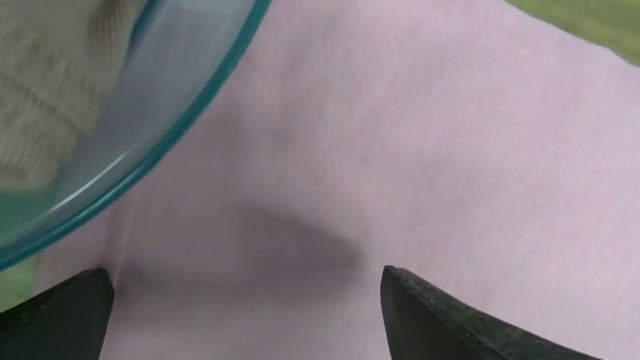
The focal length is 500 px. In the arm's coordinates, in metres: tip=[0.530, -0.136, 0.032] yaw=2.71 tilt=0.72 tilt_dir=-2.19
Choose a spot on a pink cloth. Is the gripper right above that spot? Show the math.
Pink cloth: pixel (405, 122)
Spot straight below the gripper: (242, 270)
Gap right in the picture ≈ 0.051 m
Gap up in the picture ≈ 0.045 m
Picture right, in the arm's axes = (cos(yaw), sin(yaw)) = (cos(2.71), sin(2.71)) = (-0.908, 0.418)
Picture up, in the arm's axes = (-sin(yaw), cos(yaw)) = (-0.418, -0.908)
Move = gap right × picture right + gap up × picture up = 0.051 × (-0.908, 0.418) + 0.045 × (-0.418, -0.908) = (-0.065, -0.020) m
New position = tip + move = (0.530, -0.136) + (-0.065, -0.020) = (0.465, -0.156) m
Length of the move = √((-0.065)² + (-0.020)²) = 0.068 m
Lined up (within 0.02 m)? 0.068 ≥ 0.02, so no
